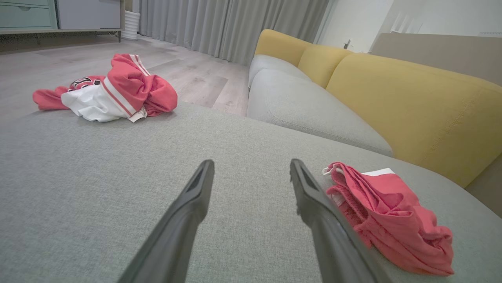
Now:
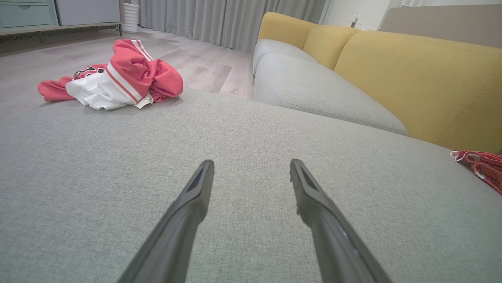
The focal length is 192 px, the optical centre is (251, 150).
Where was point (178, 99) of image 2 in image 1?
[171, 113]
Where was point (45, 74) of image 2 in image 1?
[40, 76]
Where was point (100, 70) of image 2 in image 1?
[96, 82]
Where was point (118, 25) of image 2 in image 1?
[118, 31]
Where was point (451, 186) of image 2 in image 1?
[429, 209]
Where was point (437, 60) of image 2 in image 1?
[421, 86]
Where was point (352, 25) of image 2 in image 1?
[345, 46]
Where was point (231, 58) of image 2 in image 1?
[228, 70]
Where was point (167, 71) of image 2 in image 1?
[162, 87]
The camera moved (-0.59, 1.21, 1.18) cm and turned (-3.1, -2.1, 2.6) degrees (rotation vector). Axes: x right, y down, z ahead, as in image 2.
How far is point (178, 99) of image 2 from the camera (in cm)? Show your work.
Match in image 1: (171, 113)
Lens distortion: small
Corrected for the turn = (171, 113) rotated by (3.1, 2.1, -2.6) degrees = (176, 106)
Parallax in y = 106 - 99 = 7 px, too small to triangulate
Depth by eye ≈ 37.5 cm
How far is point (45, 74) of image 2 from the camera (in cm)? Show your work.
Match in image 1: (40, 76)
Lens distortion: too large to triangulate
Depth by eye ≈ 113.0 cm
